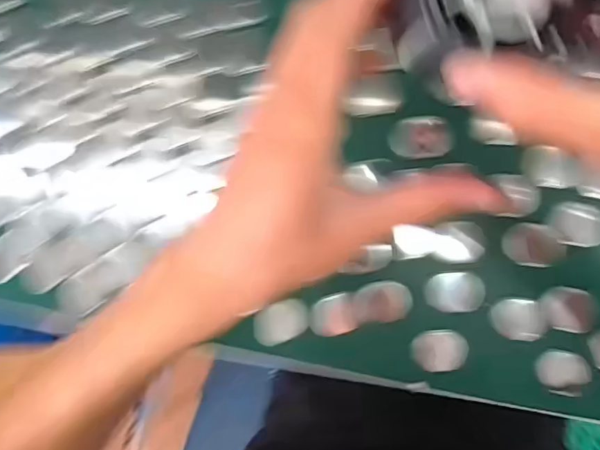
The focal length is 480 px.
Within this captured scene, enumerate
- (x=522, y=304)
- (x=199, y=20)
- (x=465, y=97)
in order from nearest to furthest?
(x=465, y=97)
(x=522, y=304)
(x=199, y=20)

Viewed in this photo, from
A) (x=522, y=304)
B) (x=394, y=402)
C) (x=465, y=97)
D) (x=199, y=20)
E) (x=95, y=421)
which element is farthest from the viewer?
(x=394, y=402)

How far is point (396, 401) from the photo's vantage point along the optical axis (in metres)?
0.49

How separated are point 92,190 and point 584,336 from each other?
38.2 cm

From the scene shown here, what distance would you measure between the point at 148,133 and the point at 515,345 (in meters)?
0.32

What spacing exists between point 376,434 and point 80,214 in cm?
34.9

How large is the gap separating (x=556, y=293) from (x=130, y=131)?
34.1 cm

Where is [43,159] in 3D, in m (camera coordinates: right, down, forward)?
(-0.195, -0.050, 0.374)

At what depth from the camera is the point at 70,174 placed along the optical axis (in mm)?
373

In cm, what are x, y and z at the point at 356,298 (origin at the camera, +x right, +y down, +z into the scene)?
(4.3, 5.5, 35.5)

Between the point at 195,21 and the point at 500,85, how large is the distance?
282 mm

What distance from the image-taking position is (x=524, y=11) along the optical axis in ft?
0.52

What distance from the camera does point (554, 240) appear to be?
0.34 metres

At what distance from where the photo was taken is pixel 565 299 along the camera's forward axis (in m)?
0.34

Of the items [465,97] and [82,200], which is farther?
[82,200]

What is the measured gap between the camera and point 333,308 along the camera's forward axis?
35.5 centimetres

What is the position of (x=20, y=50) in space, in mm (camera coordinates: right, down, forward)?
(-213, -133, 375)

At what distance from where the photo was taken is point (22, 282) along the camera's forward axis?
0.38 metres

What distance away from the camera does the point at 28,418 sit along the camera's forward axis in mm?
265

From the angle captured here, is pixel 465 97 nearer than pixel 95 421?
Yes

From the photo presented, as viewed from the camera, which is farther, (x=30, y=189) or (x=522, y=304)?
(x=30, y=189)

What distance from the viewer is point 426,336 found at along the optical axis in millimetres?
347

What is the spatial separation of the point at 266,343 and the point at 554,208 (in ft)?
0.77
